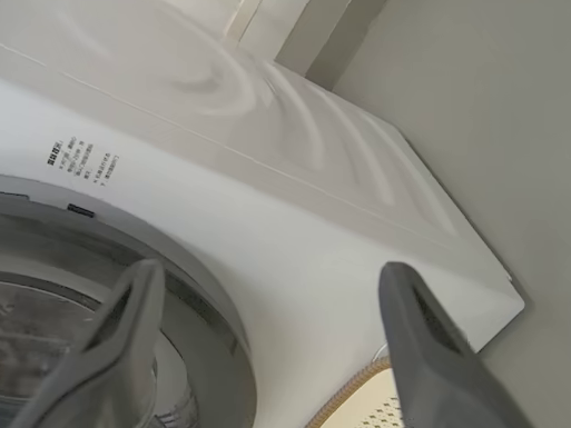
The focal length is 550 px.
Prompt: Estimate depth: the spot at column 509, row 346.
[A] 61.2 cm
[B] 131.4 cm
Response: [A] 61.2 cm

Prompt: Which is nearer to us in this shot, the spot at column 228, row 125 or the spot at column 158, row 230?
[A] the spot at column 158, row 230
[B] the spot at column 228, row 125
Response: [A] the spot at column 158, row 230

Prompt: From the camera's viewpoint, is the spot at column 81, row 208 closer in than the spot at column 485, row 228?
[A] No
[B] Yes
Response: [B] Yes

